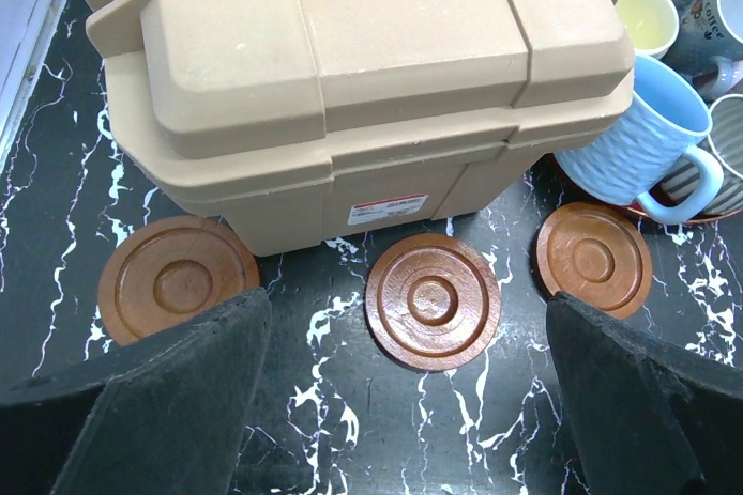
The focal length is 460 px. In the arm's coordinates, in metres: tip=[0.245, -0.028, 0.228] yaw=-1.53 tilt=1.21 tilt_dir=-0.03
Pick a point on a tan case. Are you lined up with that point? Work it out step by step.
Tan case: at (343, 88)
Where the gripper would land if lowered straight down: (356, 354)
Error right in the image: about -0.024 m
Error up in the image: about 0.082 m
Image right, in the arm's axes = (cos(yaw), sin(yaw)) = (cos(-1.53), sin(-1.53)) = (0.041, -0.999)
Image up, in the arm's axes = (-sin(yaw), cos(yaw)) = (0.999, 0.041)
Move = error right * image right + error up * image up = -0.024 * (0.041, -0.999) + 0.082 * (0.999, 0.041) = (0.081, 0.027) m
New position = tip + move = (0.245, -0.028) + (0.081, 0.027) = (0.326, -0.001) m
Distance to move = sqrt(0.081^2 + 0.027^2) = 0.085 m
Lined up (within 0.02 m)? 0.085 >= 0.02, so no
